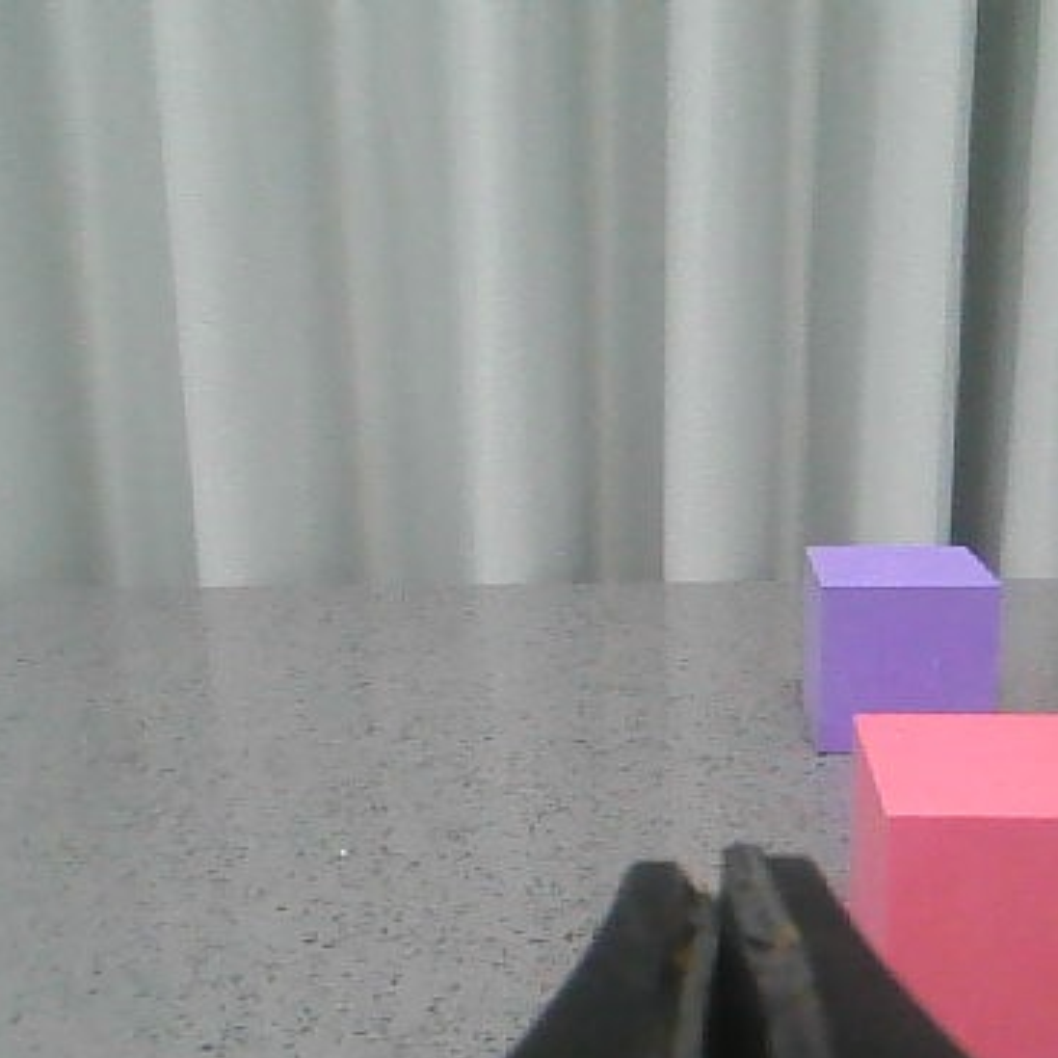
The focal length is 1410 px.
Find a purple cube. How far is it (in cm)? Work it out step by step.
Position in the image: (900, 637)
Endpoints: (805, 648), (998, 648)
Size in the image = 998 − 805 = 193 px
Physical size ≈ 6.5 cm
Depth = focal length × physical size / size in the image = 1410 × 6.5 / 193 = 47.5 cm
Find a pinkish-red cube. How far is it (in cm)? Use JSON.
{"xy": [1016, 839], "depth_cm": 28.7}
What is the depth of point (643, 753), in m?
0.488
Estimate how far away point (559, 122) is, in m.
0.675
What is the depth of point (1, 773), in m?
0.471
